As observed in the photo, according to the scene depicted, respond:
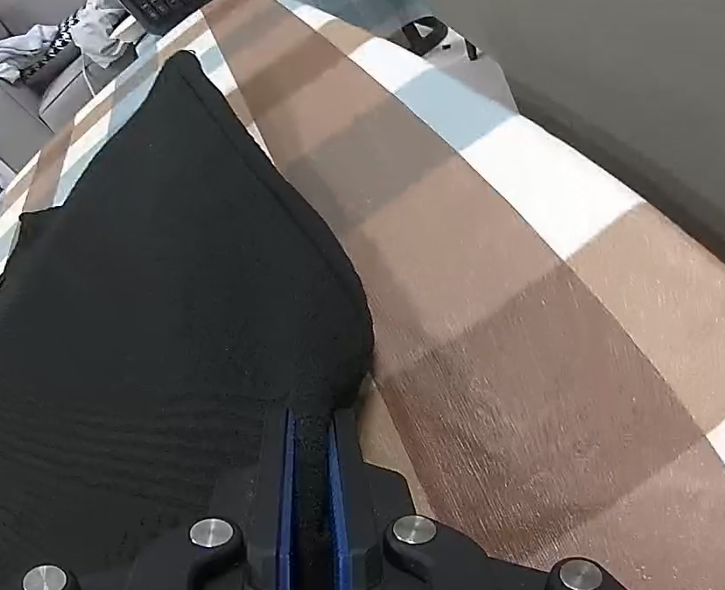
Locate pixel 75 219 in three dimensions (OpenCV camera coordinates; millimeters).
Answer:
(-157, -42, 267)

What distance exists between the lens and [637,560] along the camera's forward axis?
3.98 inches

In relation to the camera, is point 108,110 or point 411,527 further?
point 108,110

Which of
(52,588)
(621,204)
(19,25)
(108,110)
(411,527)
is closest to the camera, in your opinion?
(52,588)

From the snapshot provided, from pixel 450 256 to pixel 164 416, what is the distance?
109 mm

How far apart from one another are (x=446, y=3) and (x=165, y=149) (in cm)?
74.5

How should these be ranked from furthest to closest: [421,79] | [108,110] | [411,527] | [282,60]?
[108,110] > [282,60] > [421,79] > [411,527]

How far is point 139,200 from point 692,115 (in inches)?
10.39

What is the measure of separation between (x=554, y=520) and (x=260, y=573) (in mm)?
76

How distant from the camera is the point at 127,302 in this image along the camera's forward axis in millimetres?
210

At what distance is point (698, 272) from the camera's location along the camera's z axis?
0.130 metres

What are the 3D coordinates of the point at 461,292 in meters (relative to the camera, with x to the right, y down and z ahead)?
(0.031, -0.001, 0.167)

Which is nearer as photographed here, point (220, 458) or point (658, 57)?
point (220, 458)

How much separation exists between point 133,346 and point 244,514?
130 millimetres

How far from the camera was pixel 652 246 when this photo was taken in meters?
0.141

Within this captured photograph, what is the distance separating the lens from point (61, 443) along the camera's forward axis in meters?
0.184

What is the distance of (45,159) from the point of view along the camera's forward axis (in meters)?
0.554

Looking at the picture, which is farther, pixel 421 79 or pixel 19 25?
pixel 19 25

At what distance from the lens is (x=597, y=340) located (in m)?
0.136

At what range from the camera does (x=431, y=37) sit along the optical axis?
3.713 ft

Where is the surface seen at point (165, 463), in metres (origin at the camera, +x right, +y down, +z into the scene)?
(-0.062, 0.054, 0.161)

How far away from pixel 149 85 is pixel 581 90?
15.83 inches

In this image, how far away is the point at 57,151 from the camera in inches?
21.09
